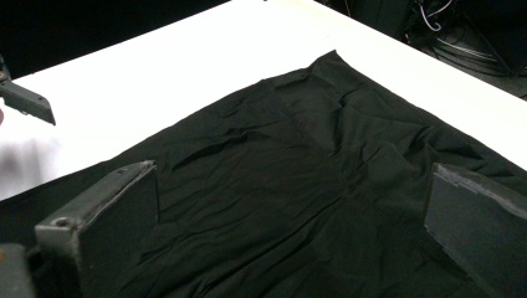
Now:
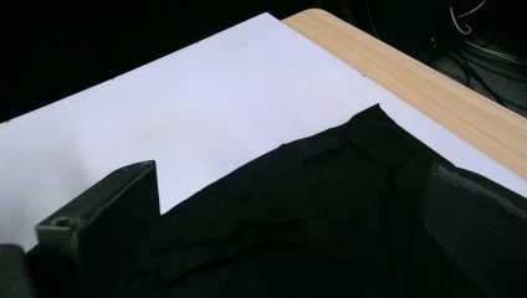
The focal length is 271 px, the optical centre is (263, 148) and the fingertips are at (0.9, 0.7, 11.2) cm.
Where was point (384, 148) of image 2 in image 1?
[338, 79]
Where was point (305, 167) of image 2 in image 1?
[277, 92]
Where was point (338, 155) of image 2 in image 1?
[303, 84]
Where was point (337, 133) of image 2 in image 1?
[303, 71]
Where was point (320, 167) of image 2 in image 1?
[289, 91]
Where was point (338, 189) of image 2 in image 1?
[303, 105]
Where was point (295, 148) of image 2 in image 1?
[271, 80]
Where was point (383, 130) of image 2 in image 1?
[338, 68]
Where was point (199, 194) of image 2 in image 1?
[196, 114]
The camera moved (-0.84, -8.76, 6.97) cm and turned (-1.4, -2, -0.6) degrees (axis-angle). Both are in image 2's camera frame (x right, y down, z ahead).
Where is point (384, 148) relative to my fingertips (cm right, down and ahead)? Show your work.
Match in image 1: (338, 79)
Lens distortion: small
Without the rotation = (338, 79) rotated by (1.4, 2, 0.6) degrees = (350, 72)
Shift in y = 72 - 148 = -76 px
Pixels from centre = 72 - 148 = -76 px
Depth = (focal length * move down - pixels from centre * move ahead) / shift = (271 * (-8.76) - (-76) * 6.97) / (-76) = (-2373.96 - (-529.72)) / (-76) = -1844.24 / (-76) = 24.3 cm
Right of the camera = (x - centre x) * depth / focal length = (384 - 263) * 24.3 / 271 = 10.8 cm
Down from the camera = (y - centre y) * depth / focal length = (148 - 148) * 24.3 / 271 = 0.0 cm
Offset = (right, down, depth) - fingertips = (10.8, 0.0, 24.3) - (0.9, 0.7, 11.2) = (9.9, -0.7, 13.1) cm
Between the fingers? no
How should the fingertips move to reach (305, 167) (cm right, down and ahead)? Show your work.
Match in image 1: (277, 92)
Lens distortion: small
Without the rotation = (277, 92) rotated by (1.4, 2, 0.6) degrees = (287, 85)
Shift in y = 85 - 167 = -82 px
Pixels from centre = 85 - 148 = -63 px
Depth = (focal length * move down - pixels from centre * move ahead) / shift = (271 * (-8.76) - (-63) * 6.97) / (-82) = (-2373.96 - (-439.11)) / (-82) = -1934.85 / (-82) = 23.6 cm
Right of the camera = (x - centre x) * depth / focal length = (305 - 263) * 23.6 / 271 = 3.7 cm
Down from the camera = (y - centre y) * depth / focal length = (167 - 148) * 23.6 / 271 = 1.7 cm
Offset = (right, down, depth) - fingertips = (3.7, 1.7, 23.6) - (0.9, 0.7, 11.2) = (2.8, 1.0, 12.4) cm
Between the fingers? no
